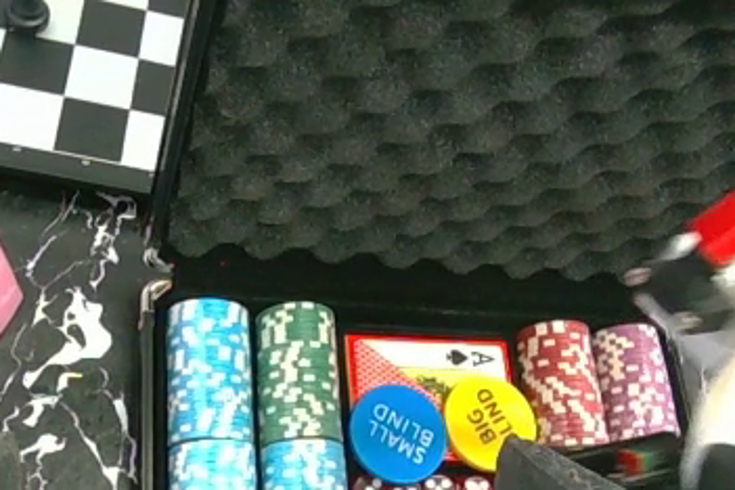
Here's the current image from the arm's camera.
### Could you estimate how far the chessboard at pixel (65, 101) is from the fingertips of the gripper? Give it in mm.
345 mm

